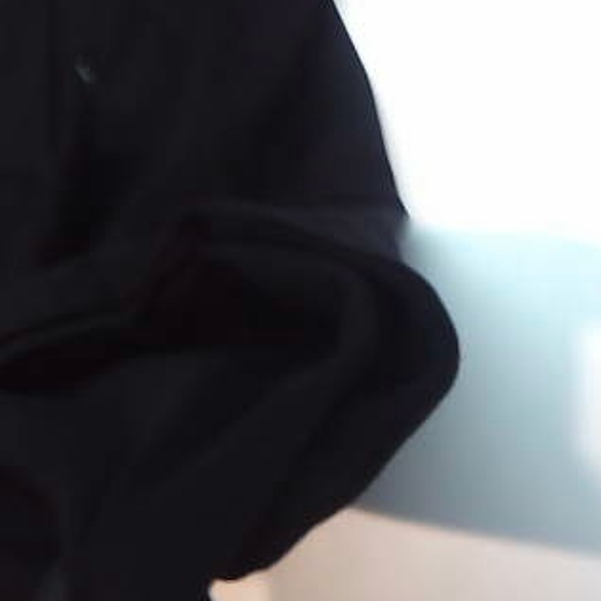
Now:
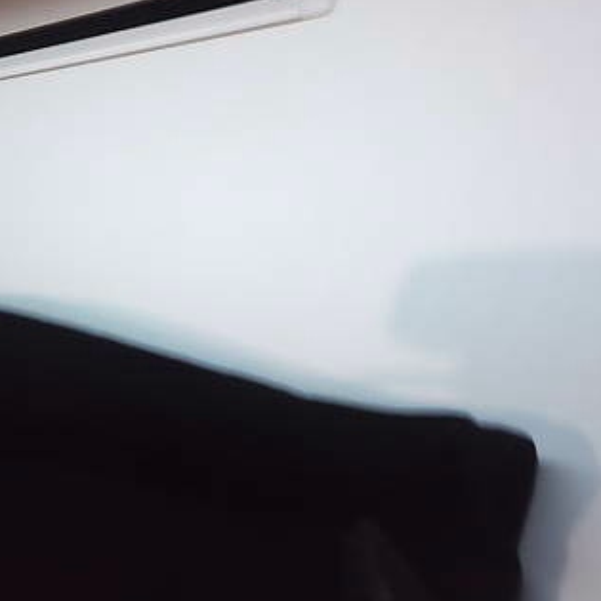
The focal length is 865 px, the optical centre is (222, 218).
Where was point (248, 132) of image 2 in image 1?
out of view
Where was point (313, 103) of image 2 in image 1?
out of view
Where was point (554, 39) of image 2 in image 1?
out of view
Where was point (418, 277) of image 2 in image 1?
out of view
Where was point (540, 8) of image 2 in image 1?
out of view
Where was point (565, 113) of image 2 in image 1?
out of view
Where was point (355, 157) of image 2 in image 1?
out of view
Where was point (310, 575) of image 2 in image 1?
out of view
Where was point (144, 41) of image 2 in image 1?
out of view
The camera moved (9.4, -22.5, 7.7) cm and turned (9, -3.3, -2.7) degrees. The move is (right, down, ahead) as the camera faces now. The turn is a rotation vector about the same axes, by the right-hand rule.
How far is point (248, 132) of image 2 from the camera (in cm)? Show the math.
In image 1: out of view, so can't triangulate
Depth: about 33.1 cm
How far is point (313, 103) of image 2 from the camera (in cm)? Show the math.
In image 1: out of view, so can't triangulate
Depth: about 31.4 cm
